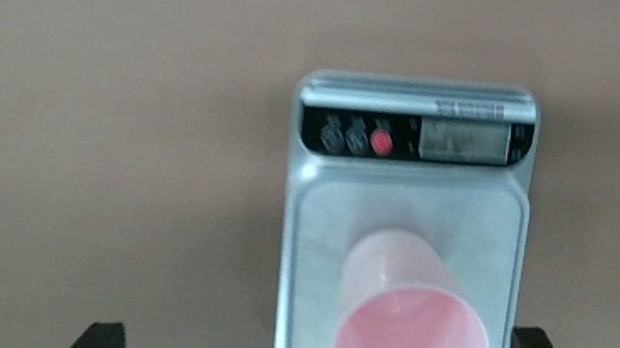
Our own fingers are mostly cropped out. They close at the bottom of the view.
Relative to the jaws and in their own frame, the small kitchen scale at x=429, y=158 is 51 millimetres to the right, 3 millimetres up and 231 millimetres forward.
